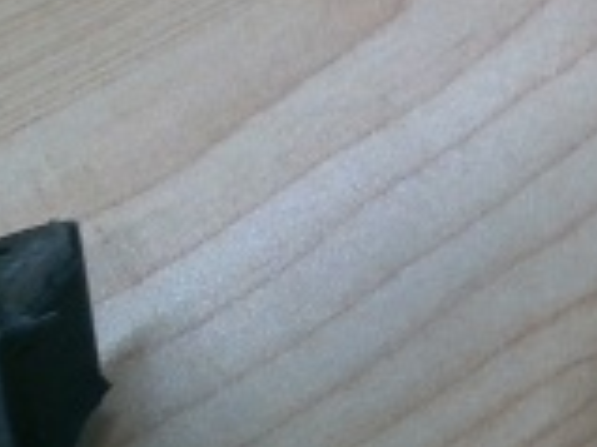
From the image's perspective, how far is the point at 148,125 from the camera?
126mm

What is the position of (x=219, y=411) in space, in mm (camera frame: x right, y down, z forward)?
(-10, 24, 104)

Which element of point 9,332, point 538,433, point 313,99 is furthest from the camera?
point 313,99

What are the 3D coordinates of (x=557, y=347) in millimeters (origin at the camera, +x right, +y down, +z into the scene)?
(34, 16, 105)

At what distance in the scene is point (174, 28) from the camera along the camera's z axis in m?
0.13

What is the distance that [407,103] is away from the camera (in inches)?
4.91

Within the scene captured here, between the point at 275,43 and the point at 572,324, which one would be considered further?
the point at 275,43

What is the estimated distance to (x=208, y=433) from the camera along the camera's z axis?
10.3 centimetres

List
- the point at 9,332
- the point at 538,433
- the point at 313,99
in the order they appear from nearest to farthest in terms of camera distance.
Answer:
the point at 9,332
the point at 538,433
the point at 313,99

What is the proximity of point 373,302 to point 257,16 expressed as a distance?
5.3 cm

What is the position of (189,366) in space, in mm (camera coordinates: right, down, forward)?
(-14, 19, 107)

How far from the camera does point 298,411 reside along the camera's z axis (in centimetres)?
10.3

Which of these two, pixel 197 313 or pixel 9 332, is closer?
pixel 9 332

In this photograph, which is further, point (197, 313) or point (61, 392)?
point (197, 313)

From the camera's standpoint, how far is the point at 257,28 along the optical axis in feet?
0.44

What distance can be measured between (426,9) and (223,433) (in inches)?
2.93

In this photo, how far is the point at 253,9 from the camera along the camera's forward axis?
135 millimetres

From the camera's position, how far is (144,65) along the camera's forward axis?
0.13m

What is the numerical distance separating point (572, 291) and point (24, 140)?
0.08 meters

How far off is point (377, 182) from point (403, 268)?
14mm

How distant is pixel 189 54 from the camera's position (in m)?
0.13

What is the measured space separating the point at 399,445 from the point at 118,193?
5.4 centimetres

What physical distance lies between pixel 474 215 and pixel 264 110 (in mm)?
36
